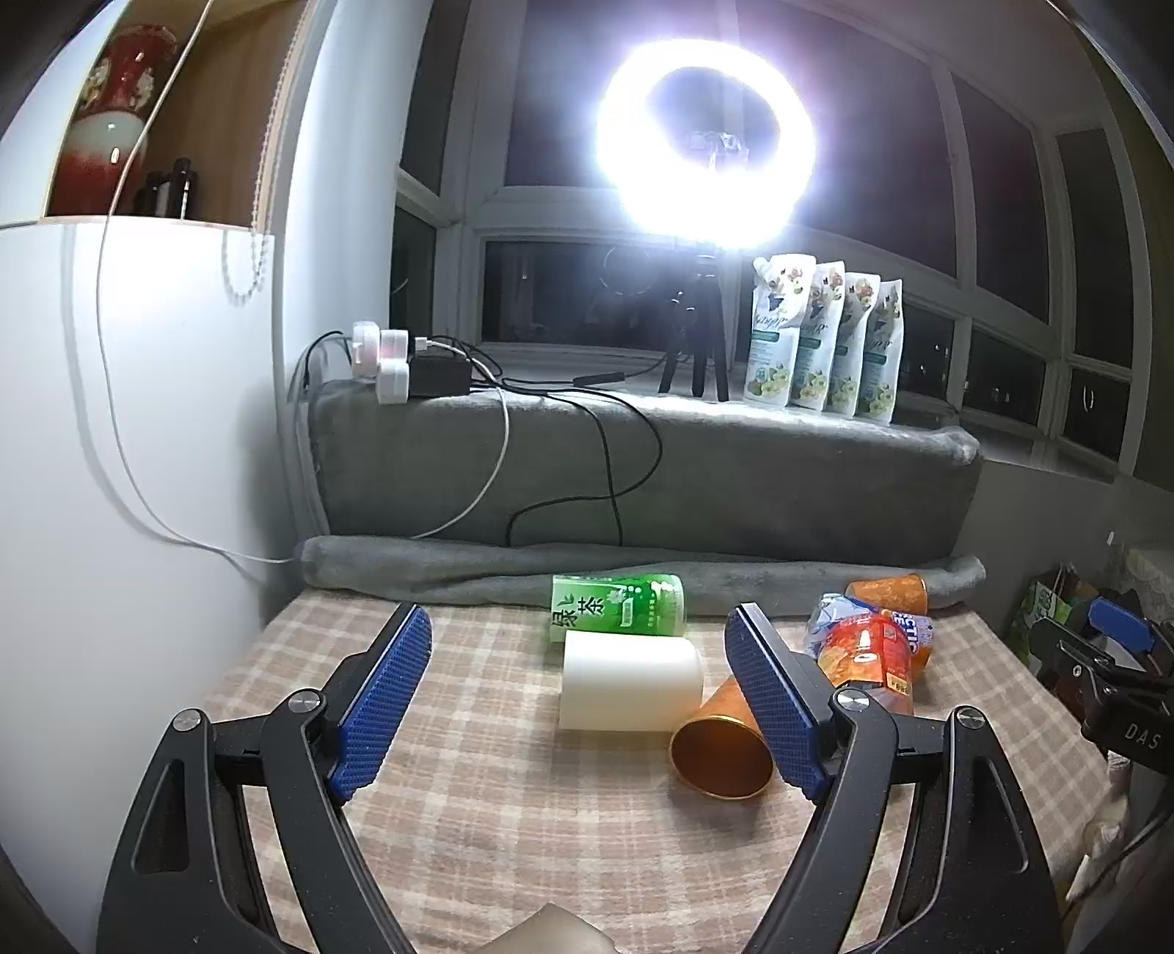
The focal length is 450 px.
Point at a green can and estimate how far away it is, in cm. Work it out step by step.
Pixel: (588, 604)
Endpoints: (551, 609), (683, 608)
Size in pixels = √((683 - 551)² + (609 - 608)²) = 132 px
Actual size ≈ 11.1 cm
Depth = focal length × actual size / size in pixels = 450 × 11.1 / 132 = 37.8 cm
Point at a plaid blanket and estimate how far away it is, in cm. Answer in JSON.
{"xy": [491, 816], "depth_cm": 22.0}
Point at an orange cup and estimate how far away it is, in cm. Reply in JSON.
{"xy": [719, 753], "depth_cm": 26.4}
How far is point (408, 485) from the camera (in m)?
0.451
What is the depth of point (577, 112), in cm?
89.3
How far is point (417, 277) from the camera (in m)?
0.953
